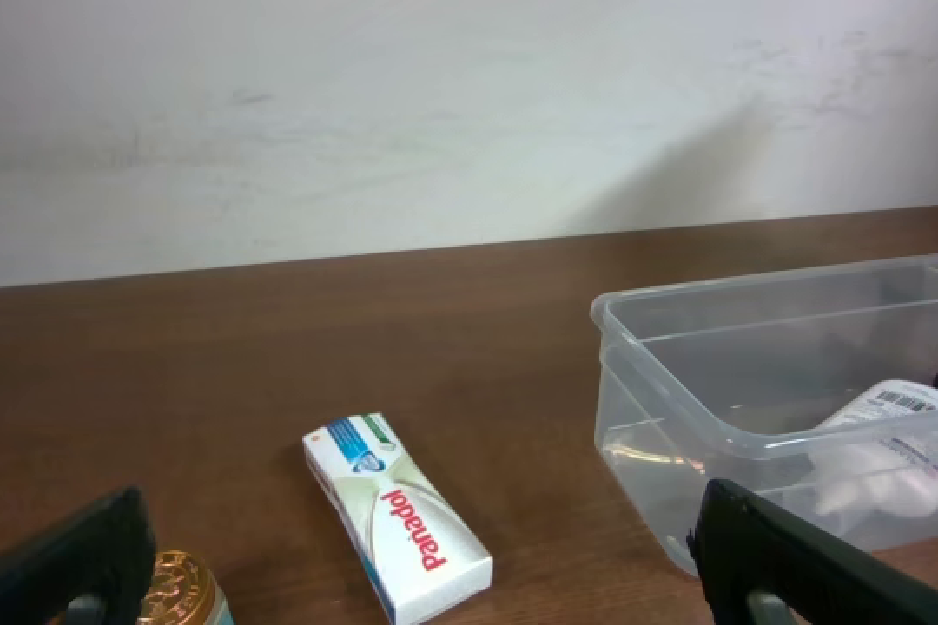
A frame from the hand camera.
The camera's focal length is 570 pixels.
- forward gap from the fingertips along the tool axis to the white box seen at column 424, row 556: 113mm
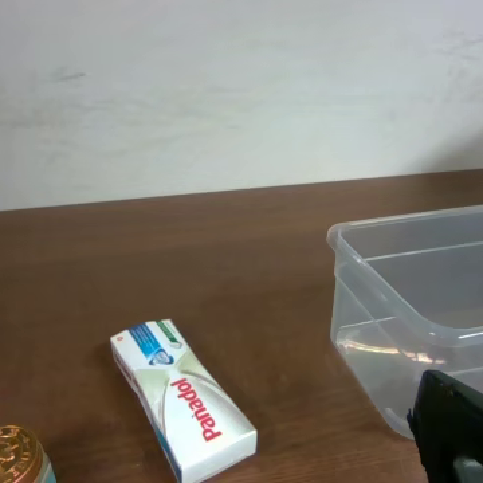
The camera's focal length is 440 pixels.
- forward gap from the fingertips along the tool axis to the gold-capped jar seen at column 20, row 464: 70mm
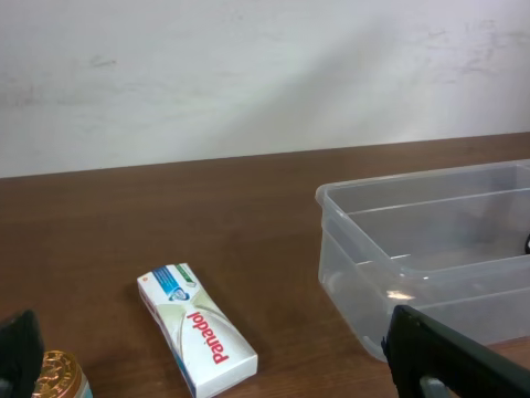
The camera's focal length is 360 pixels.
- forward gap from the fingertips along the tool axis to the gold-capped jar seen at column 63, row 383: 70mm
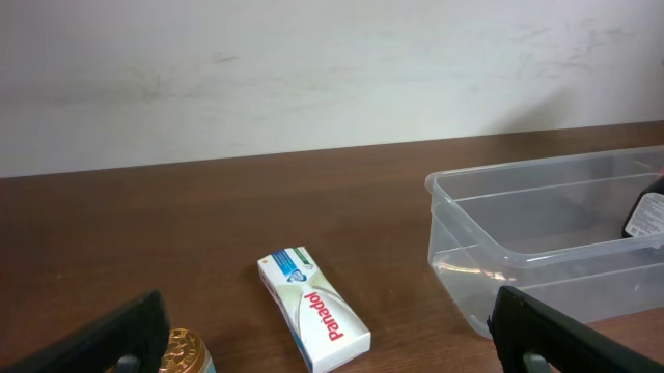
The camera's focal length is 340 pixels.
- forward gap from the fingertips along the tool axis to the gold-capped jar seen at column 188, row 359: 70mm
